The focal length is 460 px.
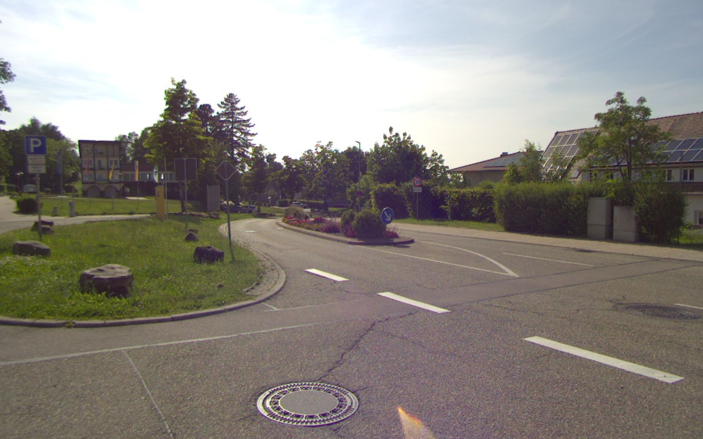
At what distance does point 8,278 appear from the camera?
707cm

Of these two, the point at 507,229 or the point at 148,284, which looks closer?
the point at 148,284

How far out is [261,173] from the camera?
2322 inches

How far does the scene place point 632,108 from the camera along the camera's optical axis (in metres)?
18.0

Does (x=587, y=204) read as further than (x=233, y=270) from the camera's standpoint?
Yes

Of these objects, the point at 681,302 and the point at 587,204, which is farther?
the point at 587,204

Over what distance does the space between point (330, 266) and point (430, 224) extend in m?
16.8

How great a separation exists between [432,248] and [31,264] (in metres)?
10.2

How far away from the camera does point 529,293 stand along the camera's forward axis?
771cm

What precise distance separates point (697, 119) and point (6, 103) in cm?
5862

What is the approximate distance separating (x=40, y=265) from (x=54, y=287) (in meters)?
2.42

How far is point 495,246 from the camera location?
49.1ft

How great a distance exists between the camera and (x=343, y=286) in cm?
817

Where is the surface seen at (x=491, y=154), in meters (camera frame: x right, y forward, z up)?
(22.71, 75.60, 10.14)

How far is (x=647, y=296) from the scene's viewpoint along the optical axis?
7574 mm

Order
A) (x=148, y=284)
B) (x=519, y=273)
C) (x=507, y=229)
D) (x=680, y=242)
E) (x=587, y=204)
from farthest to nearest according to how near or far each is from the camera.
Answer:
(x=507, y=229)
(x=587, y=204)
(x=680, y=242)
(x=519, y=273)
(x=148, y=284)

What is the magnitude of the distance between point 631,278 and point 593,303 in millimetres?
3079

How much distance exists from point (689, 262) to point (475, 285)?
6.98m

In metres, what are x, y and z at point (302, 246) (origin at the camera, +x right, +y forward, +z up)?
(-1.56, 14.72, -0.83)

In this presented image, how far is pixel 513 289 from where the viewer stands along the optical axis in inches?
314

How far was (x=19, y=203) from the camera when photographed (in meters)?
46.3

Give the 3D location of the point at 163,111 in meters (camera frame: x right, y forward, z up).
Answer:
(-14.40, 34.86, 7.94)

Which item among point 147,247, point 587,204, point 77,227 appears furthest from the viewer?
point 587,204
